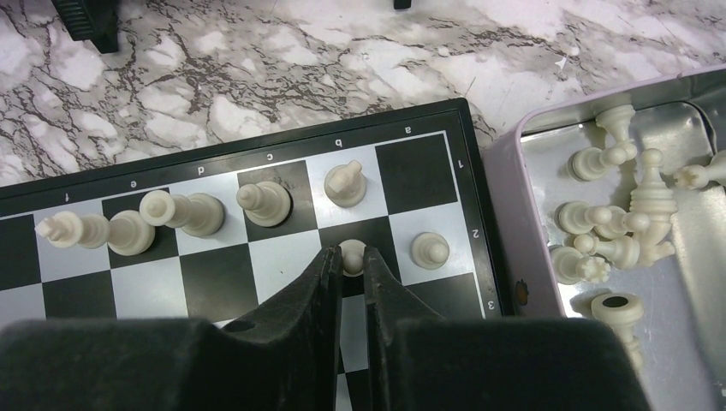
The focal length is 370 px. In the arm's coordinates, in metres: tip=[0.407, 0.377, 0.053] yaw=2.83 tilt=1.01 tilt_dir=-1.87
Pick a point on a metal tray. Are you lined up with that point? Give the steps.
Metal tray: pixel (676, 124)
Spot straight below the gripper: (355, 256)
Offset right in the picture ≈ 0.157 m
Offset up in the picture ≈ 0.063 m
Picture right, in the arm's axes = (cos(yaw), sin(yaw)) = (cos(2.83), sin(2.83)) = (-0.952, 0.307)
Picture up, in the arm's axes = (-sin(yaw), cos(yaw)) = (-0.307, -0.952)
Move = offset right * picture right + offset up * picture up = 0.157 * (-0.952, 0.307) + 0.063 * (-0.307, -0.952) = (-0.169, -0.012) m
Target = tip + move = (0.407, 0.377) + (-0.169, -0.012) = (0.238, 0.365) m
Length of the move = sqrt((-0.169)^2 + (-0.012)^2) = 0.169 m
Lined up (within 0.02 m)? 0.169 >= 0.02, so no
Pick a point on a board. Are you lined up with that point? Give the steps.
Board: pixel (198, 277)
Spot straight below the gripper: (355, 256)
Offset right in the picture ≈ -0.068 m
Offset up in the picture ≈ -0.009 m
Picture right, in the arm's axes = (cos(yaw), sin(yaw)) = (cos(2.83), sin(2.83)) = (-0.952, 0.307)
Picture up, in the arm's axes = (-sin(yaw), cos(yaw)) = (-0.307, -0.952)
Move = offset right * picture right + offset up * picture up = -0.068 * (-0.952, 0.307) + (-0.009) * (-0.307, -0.952) = (0.067, -0.012) m
Target = tip + move = (0.407, 0.377) + (0.067, -0.012) = (0.474, 0.365) m
Length of the move = sqrt(0.067^2 + (-0.012)^2) = 0.068 m
Lined up (within 0.02 m)? 0.068 >= 0.02, so no
